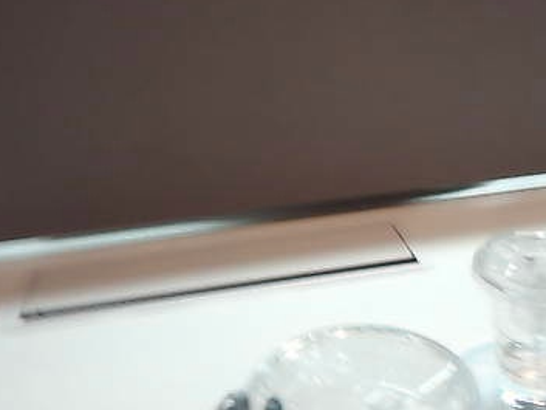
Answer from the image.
Prompt: Please compute the straight-line distance between the surface at <305, 285> and the surface at <535, 64>.
[A] 14.2 inches
[B] 9.2 inches
[C] 22.0 inches
Response: [A]

Prompt: Estimate, in the real 3D scene, the distance from the surface at <215, 293> to the surface at <520, 102>.
[A] 4.0 inches
[B] 15.8 inches
[C] 31.6 inches
[D] 7.9 inches
Response: [B]

Prompt: Say the depth of the surface at <520, 102>.
[A] 30.6 inches
[B] 47.9 inches
Response: [A]

Prompt: Depth estimate for the surface at <215, 293>, please.
[A] 46.9 inches
[B] 15.0 inches
[C] 8.5 inches
[D] 26.6 inches
Response: [D]

Prompt: What's the camera depth reading for the surface at <501, 403>?
[A] 9.9 inches
[B] 38.8 inches
[C] 19.6 inches
Response: [C]

Prompt: From where this photo was taken, how far away is the surface at <305, 285>?
[A] 26.5 inches
[B] 56.7 inches
Response: [A]

Prompt: Work out how far the surface at <535, 64> is from the camera's viewpoint.
[A] 56.0 inches
[B] 105.0 inches
[C] 15.9 inches
[D] 29.8 inches
Response: [D]

Prompt: So how far away from us is the surface at <156, 300> in this picture?
[A] 57.4 inches
[B] 26.4 inches
Response: [B]

